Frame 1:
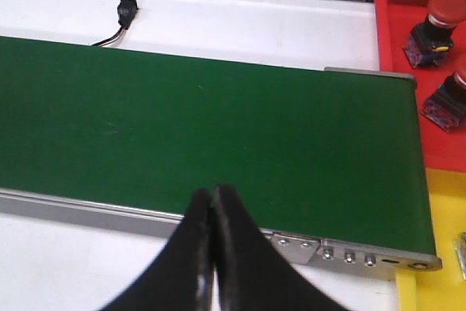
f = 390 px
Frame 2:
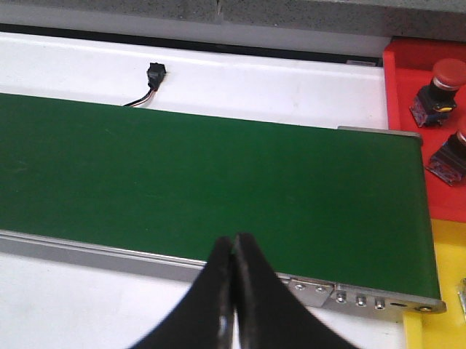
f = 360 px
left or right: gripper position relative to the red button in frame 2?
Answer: left
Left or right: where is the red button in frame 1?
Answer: right
